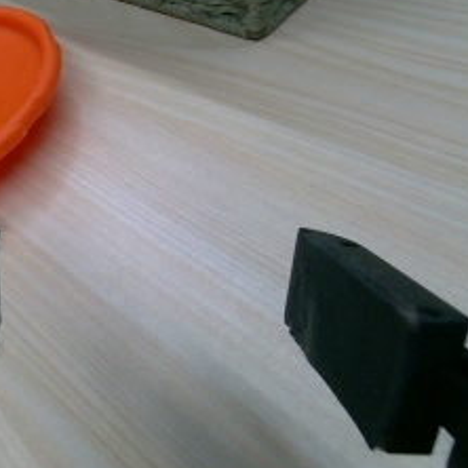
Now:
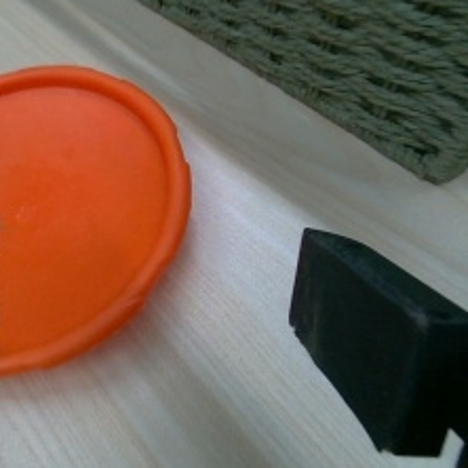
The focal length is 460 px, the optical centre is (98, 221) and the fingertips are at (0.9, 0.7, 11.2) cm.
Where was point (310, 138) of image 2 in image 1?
[162, 31]
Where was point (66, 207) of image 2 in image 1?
out of view
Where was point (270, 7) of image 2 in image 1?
out of view
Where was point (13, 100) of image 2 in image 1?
out of view
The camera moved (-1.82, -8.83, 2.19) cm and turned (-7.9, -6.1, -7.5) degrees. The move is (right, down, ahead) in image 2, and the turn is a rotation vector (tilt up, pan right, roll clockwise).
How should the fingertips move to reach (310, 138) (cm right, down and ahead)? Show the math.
In image 1: (162, 31)
Lens distortion: small
With the camera's turn undone = (162, 31) rotated by (7.9, 6.1, 7.5) degrees = (251, -39)
Parallax in y = -39 - 138 = -177 px
Pixels from centre = -39 - 221 = -260 px
Depth = (focal length * move down - pixels from centre * move ahead) / parallax = (460 * (-8.83) - (-260) * 2.19) / (-177) = (-4061.8 - (-569.4)) / (-177) = -3492.4 / (-177) = 19.7 cm
Right of the camera = (x - centre x) * depth / focal length = (310 - 98) * 19.7 / 460 = 9.1 cm
Down from the camera = (y - centre y) * depth / focal length = (138 - 221) * 19.7 / 460 = -3.6 cm
From the fingertips = (right, down, depth) - fingertips = (9.1, -3.6, 19.7) - (0.9, 0.7, 11.2) = (8.2, -4.3, 8.5) cm
Between the fingers? no
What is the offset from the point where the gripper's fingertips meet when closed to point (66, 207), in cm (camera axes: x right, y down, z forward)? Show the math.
In image 1: out of view, so can't triangulate
Estimated depth: about 20.0 cm
Right of the camera = (x - centre x) * depth / focal length = (66 - 98) * 20.0 / 460 = -1.4 cm
Down from the camera = (y - centre y) * depth / focal length = (207 - 221) * 20.0 / 460 = -0.6 cm
From the fingertips = (right, down, depth) - fingertips = (-1.4, -0.6, 20.0) - (0.9, 0.7, 11.2) = (-2.3, -1.3, 8.8) cm
Between the fingers? no
